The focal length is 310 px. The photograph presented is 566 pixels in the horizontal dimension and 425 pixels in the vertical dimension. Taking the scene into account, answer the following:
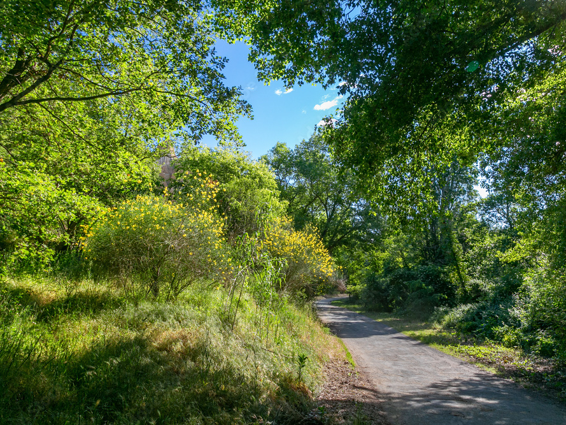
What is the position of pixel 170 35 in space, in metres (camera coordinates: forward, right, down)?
(6.25, -2.25, -3.55)

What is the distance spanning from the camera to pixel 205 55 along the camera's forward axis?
6294 millimetres

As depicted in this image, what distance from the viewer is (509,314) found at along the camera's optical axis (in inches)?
468

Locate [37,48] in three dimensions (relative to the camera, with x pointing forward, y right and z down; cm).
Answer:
(499, -388, -259)

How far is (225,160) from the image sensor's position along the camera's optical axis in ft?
59.9

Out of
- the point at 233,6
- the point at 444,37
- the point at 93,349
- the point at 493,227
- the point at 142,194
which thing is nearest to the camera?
the point at 93,349

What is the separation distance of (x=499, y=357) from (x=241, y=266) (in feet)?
27.7

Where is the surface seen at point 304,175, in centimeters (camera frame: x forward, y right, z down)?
(2743, 195, -329)

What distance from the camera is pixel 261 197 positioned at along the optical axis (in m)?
16.3

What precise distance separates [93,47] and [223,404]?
248 inches

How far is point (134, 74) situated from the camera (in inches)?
255

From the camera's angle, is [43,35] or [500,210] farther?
[500,210]

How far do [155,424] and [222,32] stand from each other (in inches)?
282

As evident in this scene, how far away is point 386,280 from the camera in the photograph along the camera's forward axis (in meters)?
25.9

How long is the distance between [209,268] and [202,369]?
3.36 metres

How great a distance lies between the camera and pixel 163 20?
6356 millimetres

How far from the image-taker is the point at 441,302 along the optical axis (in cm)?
2023

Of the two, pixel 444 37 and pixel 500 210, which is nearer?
pixel 444 37

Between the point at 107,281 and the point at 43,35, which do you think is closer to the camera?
the point at 43,35

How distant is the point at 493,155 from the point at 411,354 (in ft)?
22.1

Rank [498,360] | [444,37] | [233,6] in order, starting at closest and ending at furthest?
1. [444,37]
2. [233,6]
3. [498,360]

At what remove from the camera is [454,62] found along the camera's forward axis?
18.2ft

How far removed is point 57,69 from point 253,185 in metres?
12.1
